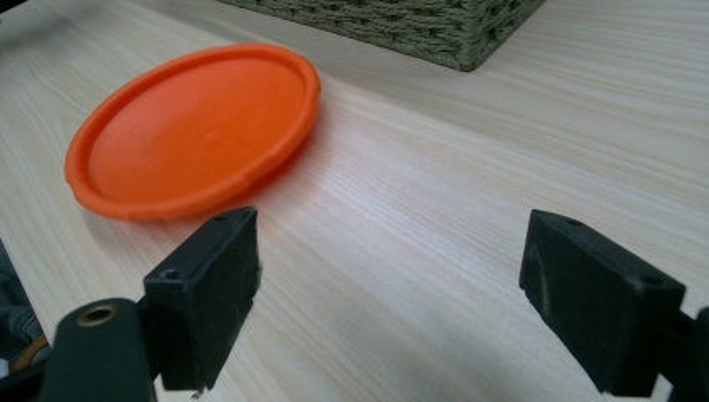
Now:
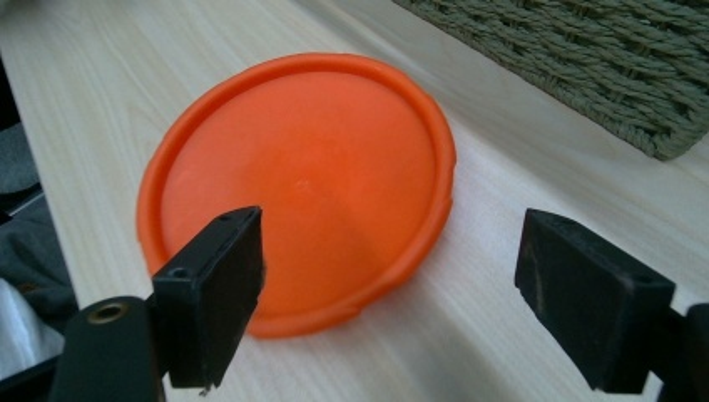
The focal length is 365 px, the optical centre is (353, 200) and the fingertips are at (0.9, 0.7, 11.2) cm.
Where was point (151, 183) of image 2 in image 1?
[76, 151]
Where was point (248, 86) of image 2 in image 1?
[160, 78]
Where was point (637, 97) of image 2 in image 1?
[435, 28]
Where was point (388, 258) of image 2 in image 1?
[271, 143]
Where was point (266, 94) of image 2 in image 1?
[177, 82]
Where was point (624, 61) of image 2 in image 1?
[418, 4]
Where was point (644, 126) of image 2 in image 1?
[448, 49]
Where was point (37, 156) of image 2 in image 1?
out of view
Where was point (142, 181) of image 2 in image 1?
[68, 151]
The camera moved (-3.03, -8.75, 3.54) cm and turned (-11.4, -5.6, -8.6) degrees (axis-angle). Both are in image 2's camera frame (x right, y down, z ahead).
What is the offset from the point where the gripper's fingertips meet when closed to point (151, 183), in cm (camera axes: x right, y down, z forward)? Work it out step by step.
Match in image 1: (76, 151)
Lens distortion: small
Without the rotation = (76, 151) rotated by (11.4, 5.6, 8.6) degrees = (130, 41)
Shift in y = 41 - 183 = -142 px
Pixels from centre = 41 - 200 = -159 px
Depth = (focal length · move down - pixels from centre · move ahead) / shift = (365 · (-8.75) - (-159) · 3.54) / (-142) = (-3193.75 - (-562.86)) / (-142) = -2630.89 / (-142) = 18.5 cm
Right of the camera ≈ -10.4 cm
Down from the camera ≈ -0.9 cm
From the fingertips = (right, down, depth) - fingertips = (-10.4, -0.9, 18.5) - (0.9, 0.7, 11.2) = (-11.3, -1.6, 7.3) cm
Between the fingers? no
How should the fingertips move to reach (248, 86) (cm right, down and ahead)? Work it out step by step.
Match in image 1: (160, 78)
Lens distortion: small
Without the rotation = (160, 78) rotated by (11.4, 5.6, 8.6) degrees = (214, -29)
Shift in y = -29 - 86 = -115 px
Pixels from centre = -29 - 200 = -229 px
Depth = (focal length · move down - pixels from centre · move ahead) / shift = (365 · (-8.75) - (-229) · 3.54) / (-115) = (-3193.75 - (-810.66)) / (-115) = -2383.09 / (-115) = 20.7 cm
Right of the camera = (x - centre x) · depth / focal length = (248 - 353) · 20.7 / 365 = -6.0 cm
Down from the camera = (y - centre y) · depth / focal length = (86 - 200) · 20.7 / 365 = -6.5 cm
From the fingertips = (right, down, depth) - fingertips = (-6.0, -6.5, 20.7) - (0.9, 0.7, 11.2) = (-6.9, -7.2, 9.5) cm
Between the fingers? no
